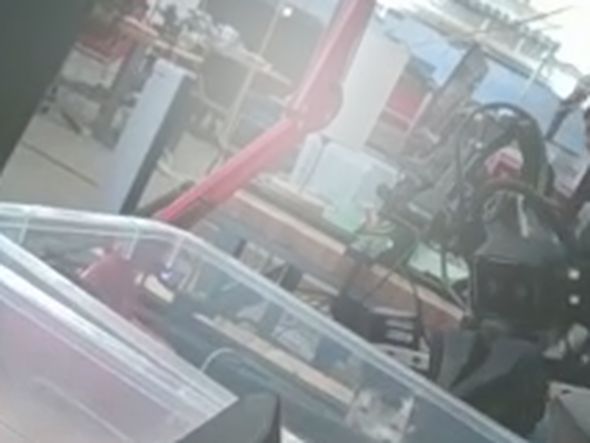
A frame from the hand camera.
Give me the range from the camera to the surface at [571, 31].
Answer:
195.6 inches
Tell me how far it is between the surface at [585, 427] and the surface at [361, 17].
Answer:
26.1 inches
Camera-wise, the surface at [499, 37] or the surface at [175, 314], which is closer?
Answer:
the surface at [175, 314]
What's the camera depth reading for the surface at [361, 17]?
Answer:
28.7 inches
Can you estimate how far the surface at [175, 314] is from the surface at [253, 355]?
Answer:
2.0 inches
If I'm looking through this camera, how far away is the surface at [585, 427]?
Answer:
3.6 inches
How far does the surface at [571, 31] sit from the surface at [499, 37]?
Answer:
15.5 inches
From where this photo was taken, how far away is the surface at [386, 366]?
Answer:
17.8 inches
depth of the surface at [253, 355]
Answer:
18.8 inches
